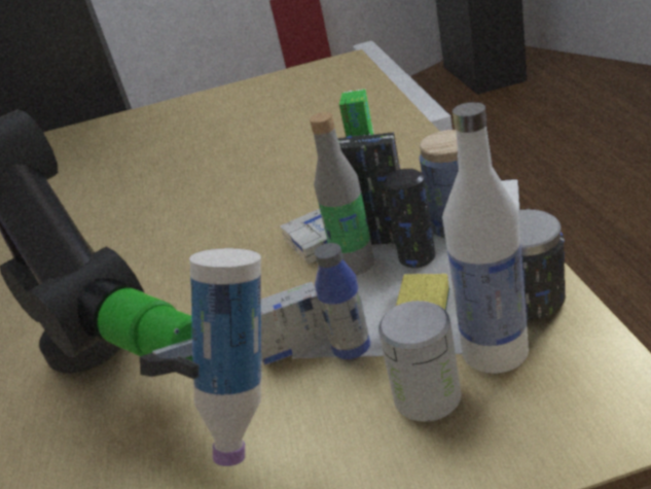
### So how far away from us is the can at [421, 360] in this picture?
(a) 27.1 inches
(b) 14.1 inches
a

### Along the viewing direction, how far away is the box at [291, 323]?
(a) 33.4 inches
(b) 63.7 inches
a

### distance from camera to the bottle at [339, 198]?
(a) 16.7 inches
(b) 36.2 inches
b

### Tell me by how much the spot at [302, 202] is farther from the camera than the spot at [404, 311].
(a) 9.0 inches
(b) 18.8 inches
b

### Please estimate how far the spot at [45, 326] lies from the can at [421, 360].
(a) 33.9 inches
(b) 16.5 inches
b

